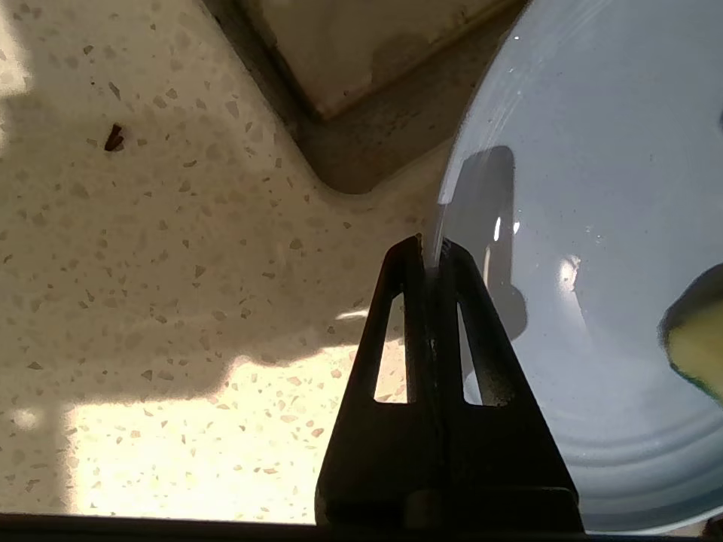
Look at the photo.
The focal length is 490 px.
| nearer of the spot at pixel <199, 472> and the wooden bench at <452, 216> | not visible |
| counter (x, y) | <78, 263> |
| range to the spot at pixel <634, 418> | 6.5 inches |
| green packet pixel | not found |
